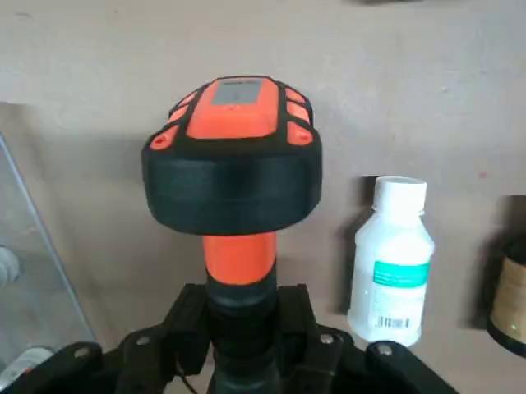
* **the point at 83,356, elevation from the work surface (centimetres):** 13.0
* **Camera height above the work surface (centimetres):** 20.8
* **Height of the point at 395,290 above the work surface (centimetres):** 4.2
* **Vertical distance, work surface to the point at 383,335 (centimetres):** 4.2
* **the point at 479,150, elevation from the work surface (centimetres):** 0.0
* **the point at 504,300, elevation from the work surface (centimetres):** 2.2
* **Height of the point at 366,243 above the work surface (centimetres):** 3.0
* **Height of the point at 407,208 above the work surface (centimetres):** 3.2
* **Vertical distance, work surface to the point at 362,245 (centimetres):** 2.7
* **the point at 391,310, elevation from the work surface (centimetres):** 4.2
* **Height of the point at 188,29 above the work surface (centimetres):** 0.0
